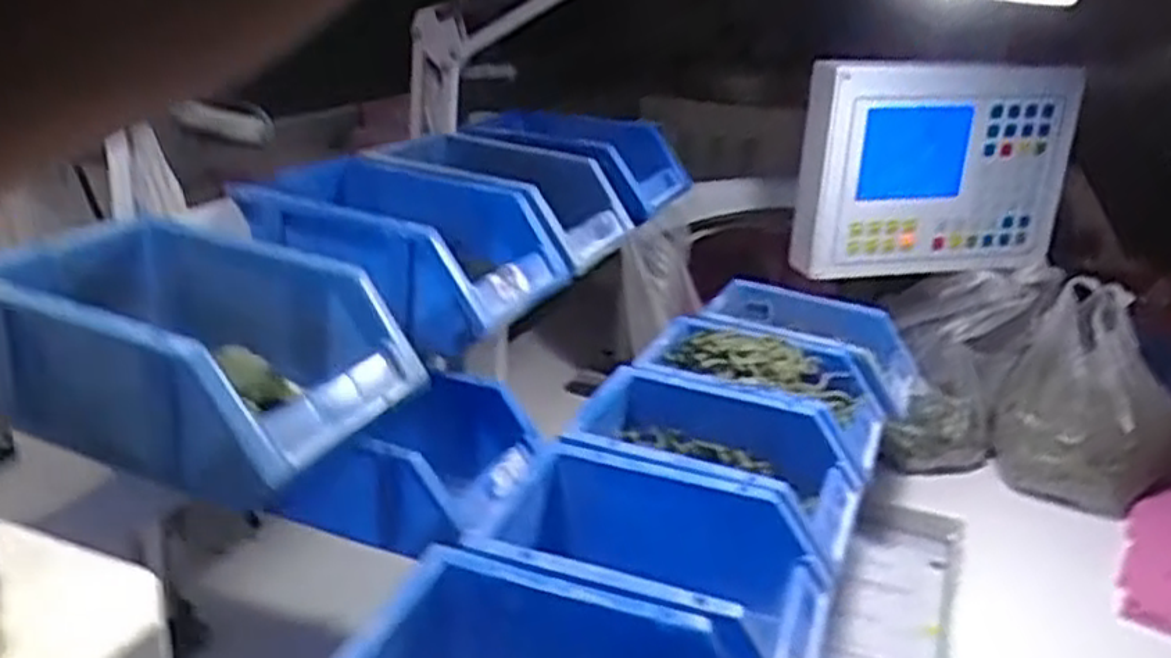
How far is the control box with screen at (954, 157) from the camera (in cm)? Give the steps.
Edges: (799, 168), (1067, 168)
True size: about 24.3 cm
Size in pixels = 1067 - 799 = 268 px
Focal length: about 970 px
Depth = focal length * true size / size in pixels = 970 * 24.3 / 268 = 88.0 cm
